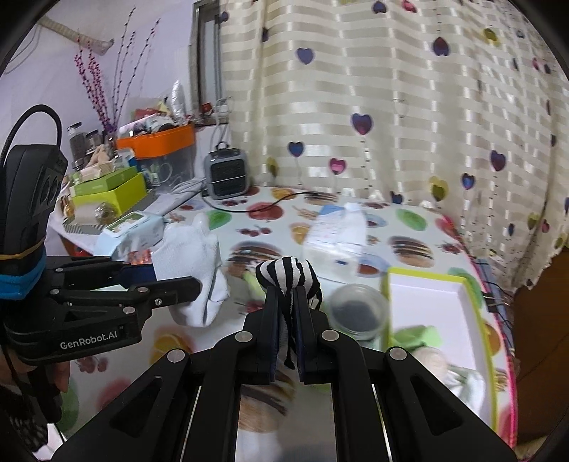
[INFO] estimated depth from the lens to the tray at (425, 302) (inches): 10.7
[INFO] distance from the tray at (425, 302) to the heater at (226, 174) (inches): 20.5
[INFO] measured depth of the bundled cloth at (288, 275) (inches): 5.0
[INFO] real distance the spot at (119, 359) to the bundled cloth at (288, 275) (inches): 10.6
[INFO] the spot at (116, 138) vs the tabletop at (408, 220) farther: spot at (116, 138)
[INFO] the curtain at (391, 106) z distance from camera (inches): 16.9
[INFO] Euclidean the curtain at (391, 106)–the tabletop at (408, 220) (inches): 11.6
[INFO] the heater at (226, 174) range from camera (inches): 21.2
